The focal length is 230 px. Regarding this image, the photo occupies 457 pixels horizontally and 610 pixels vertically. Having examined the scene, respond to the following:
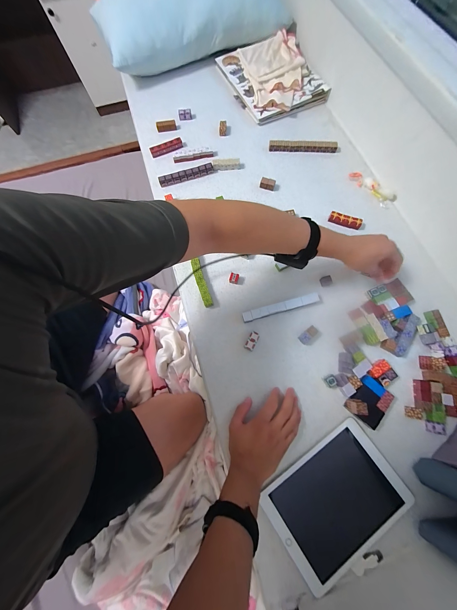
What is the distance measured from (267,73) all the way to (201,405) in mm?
1109

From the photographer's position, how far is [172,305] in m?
0.746

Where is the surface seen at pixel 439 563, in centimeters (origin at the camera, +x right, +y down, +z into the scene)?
(34.6, 42.0, 38.3)

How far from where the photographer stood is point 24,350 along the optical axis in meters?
0.201

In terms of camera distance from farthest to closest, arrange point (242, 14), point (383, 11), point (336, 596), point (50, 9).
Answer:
point (50, 9) → point (242, 14) → point (383, 11) → point (336, 596)

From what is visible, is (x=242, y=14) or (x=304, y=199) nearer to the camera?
(x=304, y=199)

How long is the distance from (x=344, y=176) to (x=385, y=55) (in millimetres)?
357

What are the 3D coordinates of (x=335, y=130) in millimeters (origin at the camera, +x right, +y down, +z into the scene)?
(353, -575, 710)

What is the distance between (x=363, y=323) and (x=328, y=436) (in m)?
0.251

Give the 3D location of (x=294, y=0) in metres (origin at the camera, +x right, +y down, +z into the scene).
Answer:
(0.227, -1.049, 0.727)

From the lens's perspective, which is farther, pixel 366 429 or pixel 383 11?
pixel 383 11

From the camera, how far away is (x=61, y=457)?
0.294 m

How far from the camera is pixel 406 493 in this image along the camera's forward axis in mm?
430

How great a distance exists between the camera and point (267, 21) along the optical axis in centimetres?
77.9

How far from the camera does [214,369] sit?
0.505 m

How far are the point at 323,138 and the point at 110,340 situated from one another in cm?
92.6

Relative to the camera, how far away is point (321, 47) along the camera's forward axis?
0.757 metres

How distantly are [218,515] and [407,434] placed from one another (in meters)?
0.397

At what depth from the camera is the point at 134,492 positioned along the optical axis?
0.561 meters

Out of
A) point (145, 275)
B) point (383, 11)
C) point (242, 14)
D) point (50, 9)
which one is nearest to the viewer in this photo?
point (145, 275)

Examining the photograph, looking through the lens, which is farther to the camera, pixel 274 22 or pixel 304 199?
pixel 274 22

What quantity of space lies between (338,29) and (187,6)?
51.2cm

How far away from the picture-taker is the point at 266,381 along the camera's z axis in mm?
498
